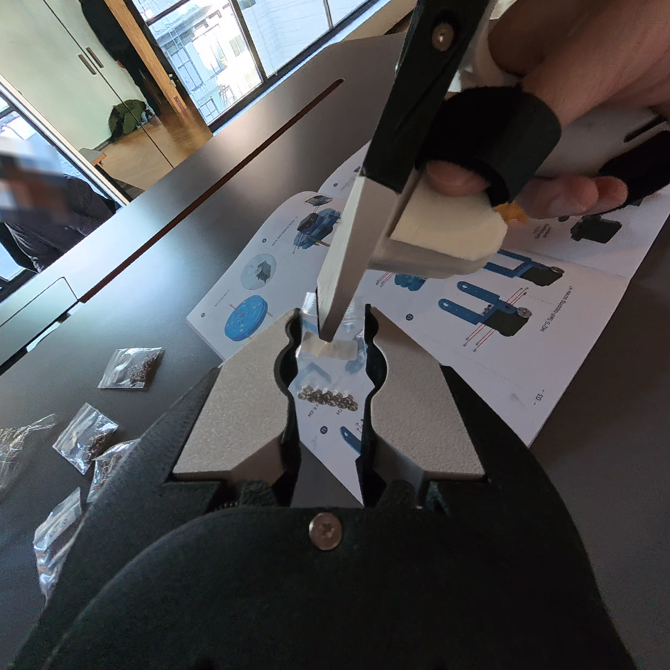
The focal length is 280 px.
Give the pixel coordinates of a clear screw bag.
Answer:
(326, 384)

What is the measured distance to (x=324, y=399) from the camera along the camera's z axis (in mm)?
178

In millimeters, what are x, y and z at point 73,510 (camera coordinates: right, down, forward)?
(-194, 131, 209)

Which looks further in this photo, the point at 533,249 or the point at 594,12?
the point at 533,249

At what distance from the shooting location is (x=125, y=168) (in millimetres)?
2892

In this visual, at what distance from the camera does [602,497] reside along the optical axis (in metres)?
0.131

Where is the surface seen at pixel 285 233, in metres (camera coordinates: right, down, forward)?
(-0.050, -0.102, 0.284)

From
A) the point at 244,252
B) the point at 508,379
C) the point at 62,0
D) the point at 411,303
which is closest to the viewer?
the point at 508,379

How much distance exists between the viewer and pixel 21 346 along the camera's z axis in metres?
0.354

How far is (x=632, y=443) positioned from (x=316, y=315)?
0.166 m

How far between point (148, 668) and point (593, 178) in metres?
0.187

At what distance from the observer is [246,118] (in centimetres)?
53.3

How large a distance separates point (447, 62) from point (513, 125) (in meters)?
0.026

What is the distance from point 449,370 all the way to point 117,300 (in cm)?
39.6

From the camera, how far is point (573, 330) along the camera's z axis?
6.50 inches

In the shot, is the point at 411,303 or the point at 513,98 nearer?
the point at 513,98

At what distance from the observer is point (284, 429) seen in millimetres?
73

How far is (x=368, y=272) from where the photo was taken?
0.758 feet
